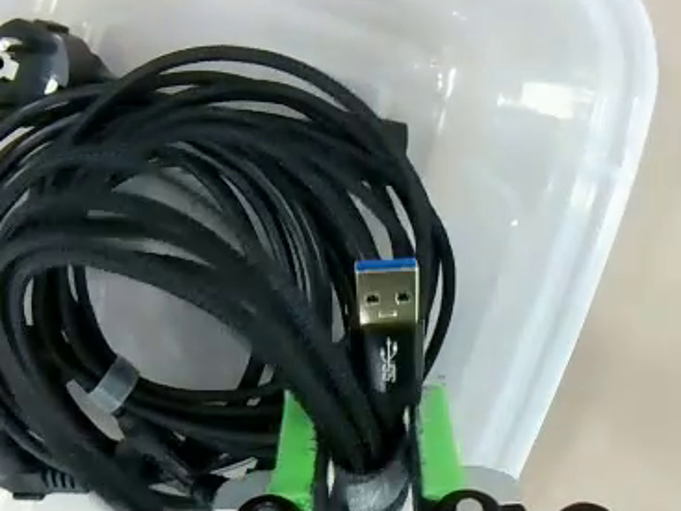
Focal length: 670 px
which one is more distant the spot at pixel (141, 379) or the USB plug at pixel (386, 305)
Looks like the spot at pixel (141, 379).
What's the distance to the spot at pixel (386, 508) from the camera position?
It's roughly 151 mm from the lens.
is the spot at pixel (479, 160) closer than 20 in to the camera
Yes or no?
yes
